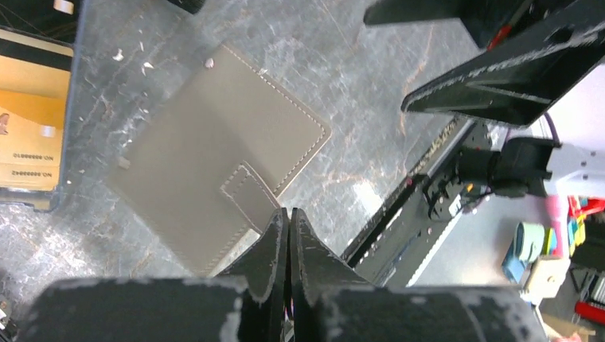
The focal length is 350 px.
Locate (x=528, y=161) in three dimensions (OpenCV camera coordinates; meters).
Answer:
(0.319, -0.013, 0.491)

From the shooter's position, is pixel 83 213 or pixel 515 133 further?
pixel 515 133

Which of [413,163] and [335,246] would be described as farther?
[413,163]

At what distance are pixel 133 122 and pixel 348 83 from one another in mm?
268

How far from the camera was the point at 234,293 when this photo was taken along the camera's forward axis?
0.034 metres

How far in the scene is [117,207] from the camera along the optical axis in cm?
31.4

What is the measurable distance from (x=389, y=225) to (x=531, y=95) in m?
0.353

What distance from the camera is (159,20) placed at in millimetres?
317

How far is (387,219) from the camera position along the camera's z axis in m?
0.526

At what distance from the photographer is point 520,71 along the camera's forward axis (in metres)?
0.192

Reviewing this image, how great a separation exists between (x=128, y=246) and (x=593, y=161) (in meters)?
0.562

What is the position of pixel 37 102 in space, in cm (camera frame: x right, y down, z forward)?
(-20.7, -5.3, 26.2)

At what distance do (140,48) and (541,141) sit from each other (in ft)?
1.738

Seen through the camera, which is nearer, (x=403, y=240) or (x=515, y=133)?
(x=403, y=240)

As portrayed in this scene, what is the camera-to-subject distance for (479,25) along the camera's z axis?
0.249 metres

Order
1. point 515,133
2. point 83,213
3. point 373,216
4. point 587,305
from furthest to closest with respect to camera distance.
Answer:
1. point 587,305
2. point 515,133
3. point 373,216
4. point 83,213

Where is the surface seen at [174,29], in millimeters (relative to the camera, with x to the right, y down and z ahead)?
(-123, -136, 326)

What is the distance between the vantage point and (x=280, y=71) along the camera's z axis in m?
0.396

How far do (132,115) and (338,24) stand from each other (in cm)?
27.2

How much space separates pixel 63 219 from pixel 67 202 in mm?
15

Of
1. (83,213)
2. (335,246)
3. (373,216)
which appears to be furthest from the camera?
(373,216)

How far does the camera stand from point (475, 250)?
67.8cm

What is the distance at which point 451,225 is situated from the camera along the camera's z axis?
0.622 meters
